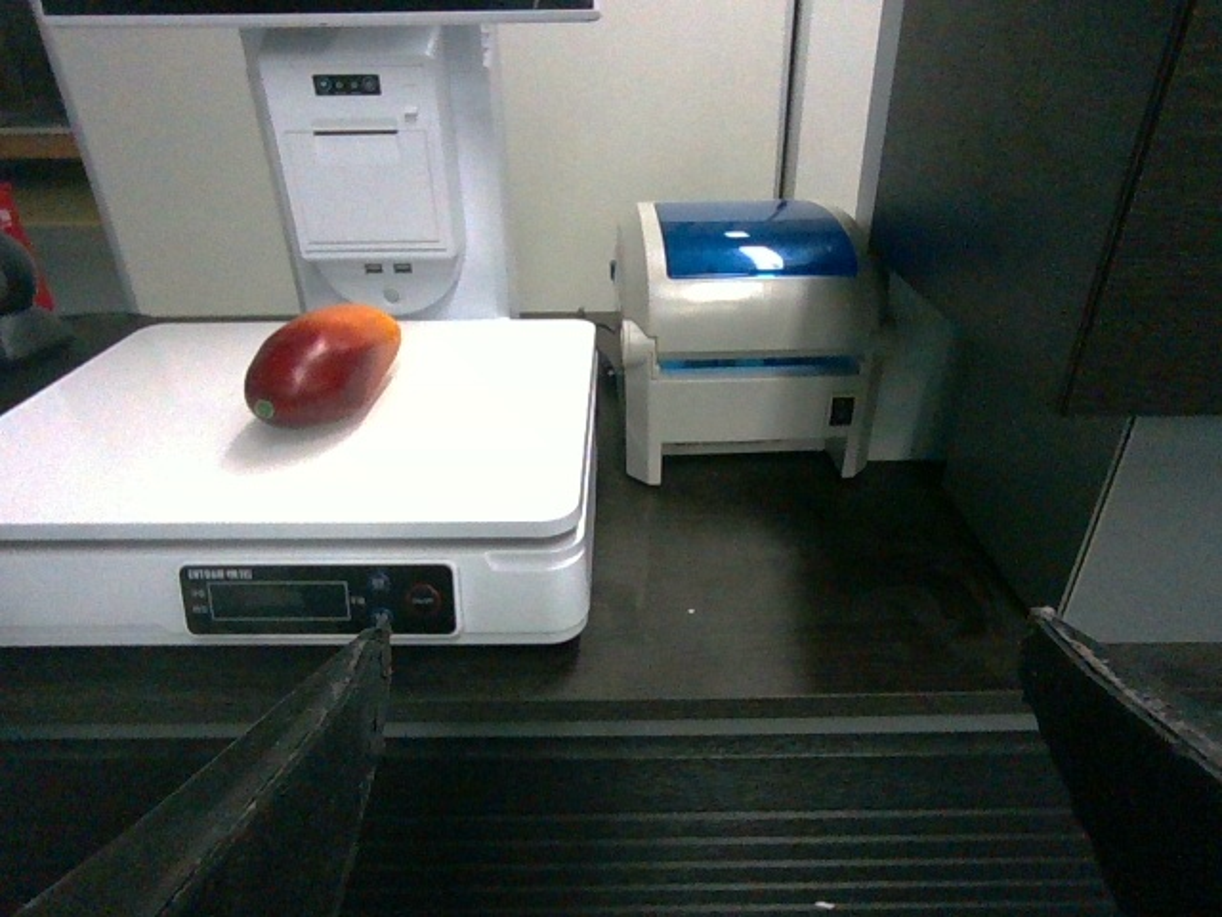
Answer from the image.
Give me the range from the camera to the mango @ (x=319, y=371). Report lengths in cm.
The mango @ (x=319, y=371) sits about 40.7 cm away.
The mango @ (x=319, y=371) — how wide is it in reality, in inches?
3.0 in or so.
